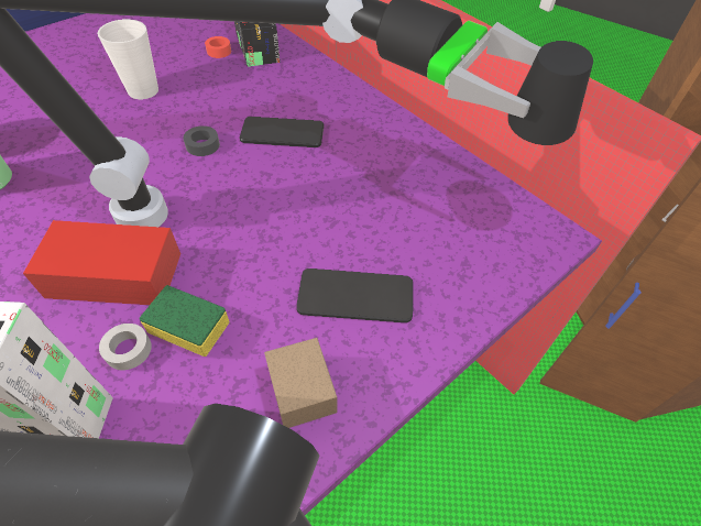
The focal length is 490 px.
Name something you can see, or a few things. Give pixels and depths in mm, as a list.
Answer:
- box [302,382]: 538 mm
- sponge [185,320]: 599 mm
- phone [356,295]: 659 mm

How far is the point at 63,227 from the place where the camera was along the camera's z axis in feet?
2.161

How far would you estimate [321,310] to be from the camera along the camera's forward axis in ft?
2.110

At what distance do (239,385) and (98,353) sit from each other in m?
0.182

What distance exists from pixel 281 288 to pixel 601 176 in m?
0.590

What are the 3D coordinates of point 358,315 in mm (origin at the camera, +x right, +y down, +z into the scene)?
(11, 69, 640)

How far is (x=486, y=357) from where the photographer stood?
142.5 centimetres

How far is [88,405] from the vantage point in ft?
1.704

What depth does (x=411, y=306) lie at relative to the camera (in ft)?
2.133

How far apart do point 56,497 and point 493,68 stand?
3.016 ft

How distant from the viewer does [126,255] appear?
63.2 cm

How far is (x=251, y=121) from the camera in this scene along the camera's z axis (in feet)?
2.907

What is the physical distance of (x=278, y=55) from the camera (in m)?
1.009

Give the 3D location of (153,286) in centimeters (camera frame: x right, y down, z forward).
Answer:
(-24.5, 3.0, 61.9)
